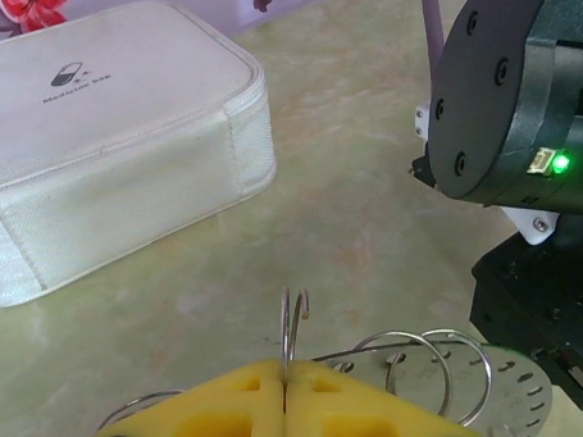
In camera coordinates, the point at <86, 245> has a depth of 33.9 cm.
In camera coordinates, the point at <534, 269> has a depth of 20.6 cm.
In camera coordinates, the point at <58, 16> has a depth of 50.2 cm.
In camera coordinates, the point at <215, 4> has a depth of 61.9 cm.
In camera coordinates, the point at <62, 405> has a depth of 28.8 cm.
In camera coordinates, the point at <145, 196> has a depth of 34.3 cm.
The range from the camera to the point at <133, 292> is 34.3 cm.
